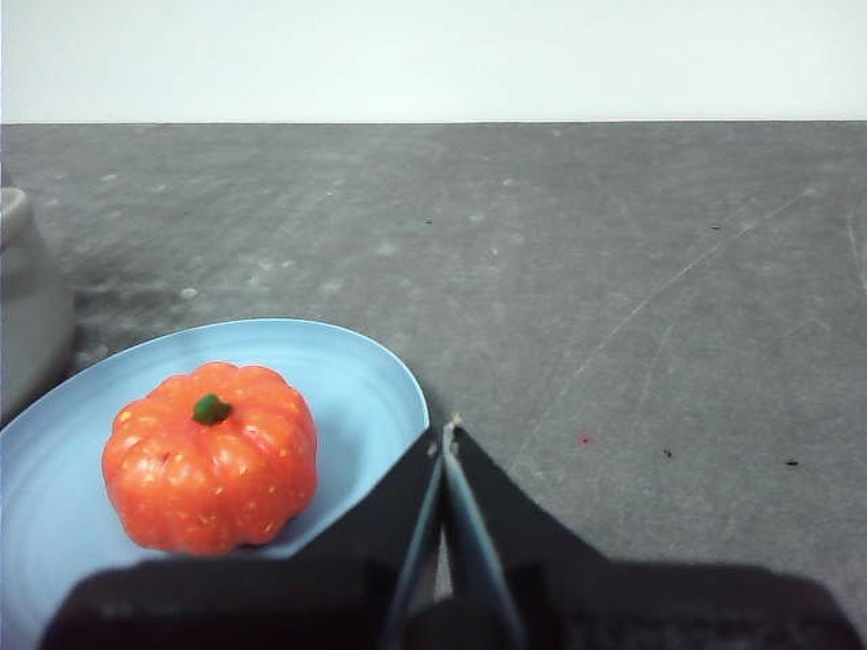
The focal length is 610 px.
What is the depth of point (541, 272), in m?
0.426
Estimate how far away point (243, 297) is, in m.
0.423
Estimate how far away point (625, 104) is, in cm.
70.3
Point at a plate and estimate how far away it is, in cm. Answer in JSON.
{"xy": [359, 381], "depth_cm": 32.5}
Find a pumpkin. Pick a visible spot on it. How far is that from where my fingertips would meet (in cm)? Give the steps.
Where the fingertips would meet: pixel (443, 441), depth ≈ 13.4 cm
Pumpkin: pixel (212, 457), depth ≈ 22.0 cm
Forward = object depth - fingertip depth = 22.0 - 13.4 = 8.6 cm
Right of the fingertips ≈ -8.3 cm
Down from the fingertips ≈ 2.2 cm
Distance = √(forward² + right² + down²) = √(8.6² + (-8.3)² + 2.2²) = 12.2 cm
